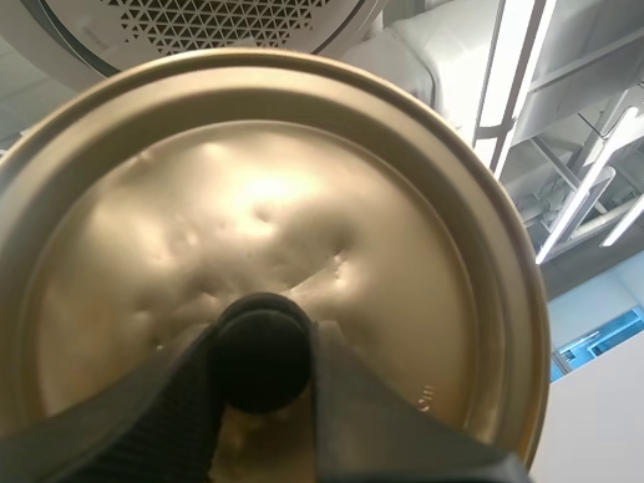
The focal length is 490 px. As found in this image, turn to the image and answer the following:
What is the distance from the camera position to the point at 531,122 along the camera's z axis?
3281 millimetres

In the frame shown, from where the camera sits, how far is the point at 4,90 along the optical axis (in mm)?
1685

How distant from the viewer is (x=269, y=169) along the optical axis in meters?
0.15

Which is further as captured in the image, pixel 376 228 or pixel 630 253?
pixel 630 253

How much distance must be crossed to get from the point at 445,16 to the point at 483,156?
37.39 inches

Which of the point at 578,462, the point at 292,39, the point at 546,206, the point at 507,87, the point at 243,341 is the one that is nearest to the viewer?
the point at 243,341

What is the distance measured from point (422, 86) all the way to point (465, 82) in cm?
23.2

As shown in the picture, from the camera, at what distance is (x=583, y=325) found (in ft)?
18.40

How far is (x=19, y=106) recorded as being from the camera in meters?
1.75

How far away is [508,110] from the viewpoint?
2487 mm

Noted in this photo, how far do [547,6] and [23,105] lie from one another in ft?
6.69

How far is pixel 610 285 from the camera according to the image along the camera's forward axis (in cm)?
565.8

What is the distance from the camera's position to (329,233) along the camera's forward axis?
14.8 cm

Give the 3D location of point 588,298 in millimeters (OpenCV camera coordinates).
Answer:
(3161, 672, 5695)

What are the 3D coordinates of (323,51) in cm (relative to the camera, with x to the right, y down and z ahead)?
(0.3, -43.0, 108.9)

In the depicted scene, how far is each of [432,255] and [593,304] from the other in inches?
251.39

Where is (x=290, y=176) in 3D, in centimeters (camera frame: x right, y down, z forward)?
(-1.0, -2.0, 15.0)

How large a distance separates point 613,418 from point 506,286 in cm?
36.6

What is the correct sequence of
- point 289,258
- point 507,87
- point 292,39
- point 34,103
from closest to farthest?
point 289,258 < point 292,39 < point 34,103 < point 507,87

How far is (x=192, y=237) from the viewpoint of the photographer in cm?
14.4

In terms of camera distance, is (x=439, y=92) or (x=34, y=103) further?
(x=439, y=92)

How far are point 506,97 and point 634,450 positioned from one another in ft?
7.33

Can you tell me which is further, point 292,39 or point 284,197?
point 292,39
